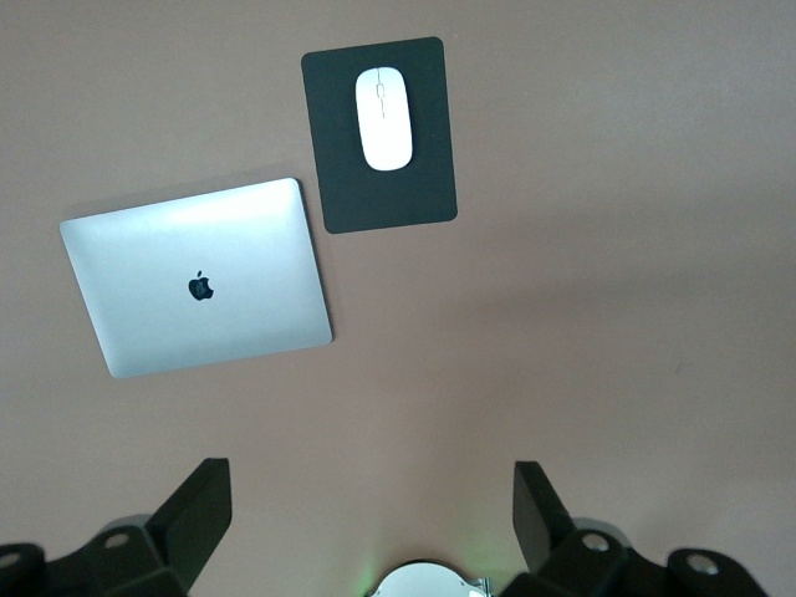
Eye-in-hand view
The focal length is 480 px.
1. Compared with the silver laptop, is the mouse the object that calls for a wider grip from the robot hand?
no
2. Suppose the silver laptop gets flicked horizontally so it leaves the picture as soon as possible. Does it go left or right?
left
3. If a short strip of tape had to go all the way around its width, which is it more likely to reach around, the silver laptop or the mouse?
the mouse
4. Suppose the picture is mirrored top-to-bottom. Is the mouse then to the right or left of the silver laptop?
right
